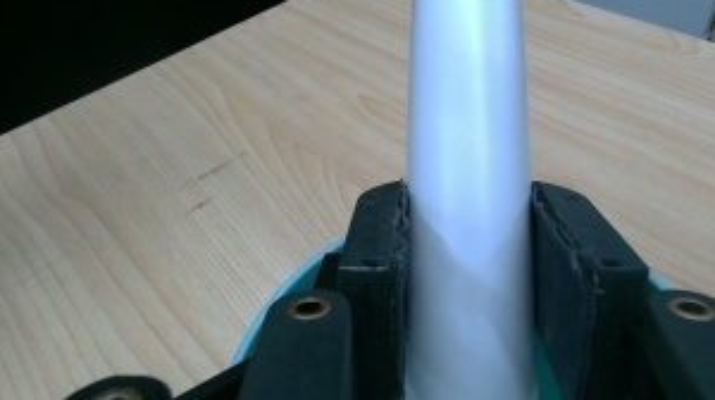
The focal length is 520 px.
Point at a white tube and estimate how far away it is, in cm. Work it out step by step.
Position in the image: (470, 386)
Opposite edges: (411, 192), (527, 192)
Span in pixels = 527 − 411 = 116 px
Physical span ≈ 2.2 cm
Depth = focal length × physical span ÷ span in pixels = 520 × 2.2 ÷ 116 = 9.9 cm
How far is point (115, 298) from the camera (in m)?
0.233
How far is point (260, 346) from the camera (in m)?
0.063
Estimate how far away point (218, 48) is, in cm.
38.7
